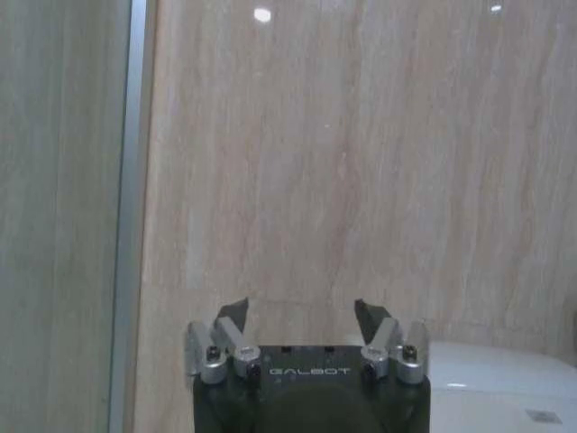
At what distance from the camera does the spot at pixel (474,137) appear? roughly 580 mm
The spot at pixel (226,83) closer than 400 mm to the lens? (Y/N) N
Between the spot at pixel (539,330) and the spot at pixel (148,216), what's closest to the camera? the spot at pixel (148,216)
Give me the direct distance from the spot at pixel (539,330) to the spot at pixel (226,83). roughly 741 mm
